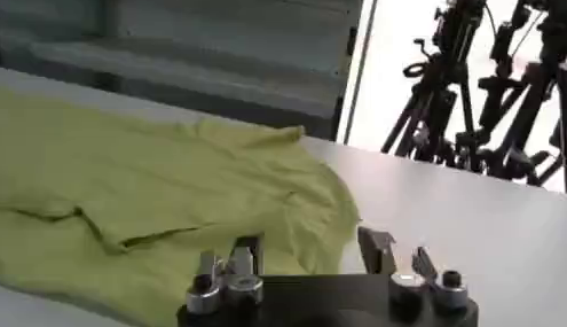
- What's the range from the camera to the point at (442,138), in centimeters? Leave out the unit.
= 94.1
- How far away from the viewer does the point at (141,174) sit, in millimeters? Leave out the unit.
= 377
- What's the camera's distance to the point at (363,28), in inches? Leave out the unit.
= 48.0
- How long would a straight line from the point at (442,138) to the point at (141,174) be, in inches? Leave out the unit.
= 31.0
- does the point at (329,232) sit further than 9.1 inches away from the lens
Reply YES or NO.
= YES.
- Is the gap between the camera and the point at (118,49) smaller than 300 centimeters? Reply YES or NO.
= YES.
